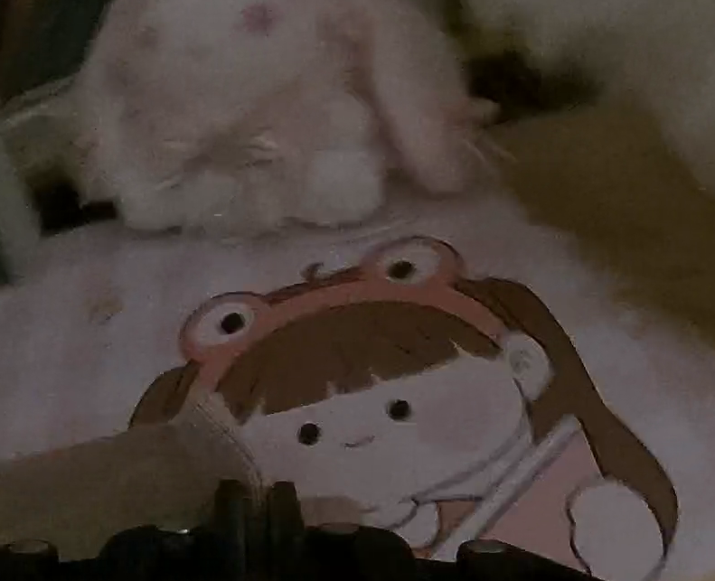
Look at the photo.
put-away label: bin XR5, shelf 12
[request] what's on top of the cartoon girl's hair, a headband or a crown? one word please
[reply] headband
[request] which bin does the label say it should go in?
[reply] bin XR5
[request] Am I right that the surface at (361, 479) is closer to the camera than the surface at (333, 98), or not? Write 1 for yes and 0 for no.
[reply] 1
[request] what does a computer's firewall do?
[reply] filters network traffic
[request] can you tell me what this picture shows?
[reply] a dim view of a fluffy pale pink plush toy behind a light surface printed with a brown-haired cartoon girl in a frog-eyed headband, with dark gripper parts along the bottom edge.
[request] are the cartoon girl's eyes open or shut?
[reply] they're open
